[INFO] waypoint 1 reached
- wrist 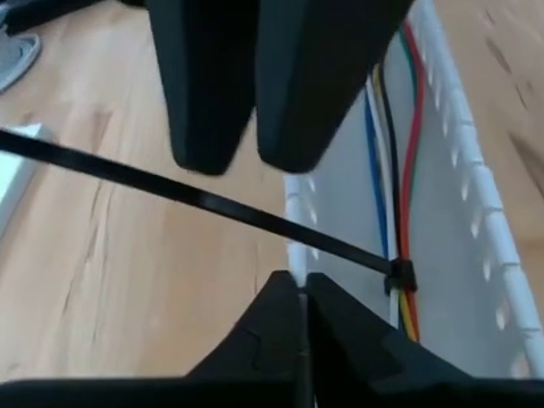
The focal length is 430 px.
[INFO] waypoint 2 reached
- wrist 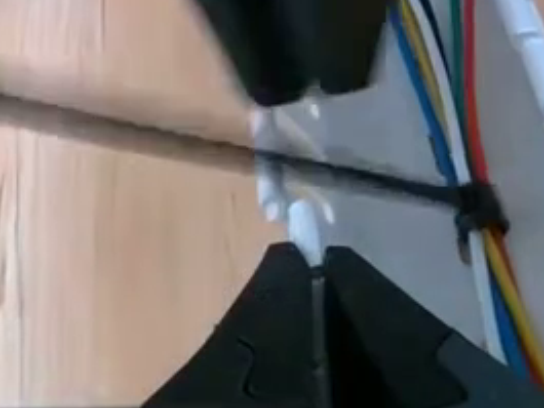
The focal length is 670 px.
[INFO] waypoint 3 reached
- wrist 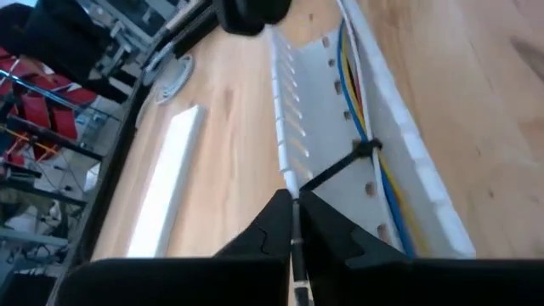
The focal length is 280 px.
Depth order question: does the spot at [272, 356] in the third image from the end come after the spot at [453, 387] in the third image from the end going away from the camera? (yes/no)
Yes
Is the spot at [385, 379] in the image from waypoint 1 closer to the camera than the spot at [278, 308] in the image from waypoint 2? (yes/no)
Yes
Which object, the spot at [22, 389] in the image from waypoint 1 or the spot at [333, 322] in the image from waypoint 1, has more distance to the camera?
The spot at [333, 322] in the image from waypoint 1
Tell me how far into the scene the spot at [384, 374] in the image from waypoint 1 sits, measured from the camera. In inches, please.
2.3 inches
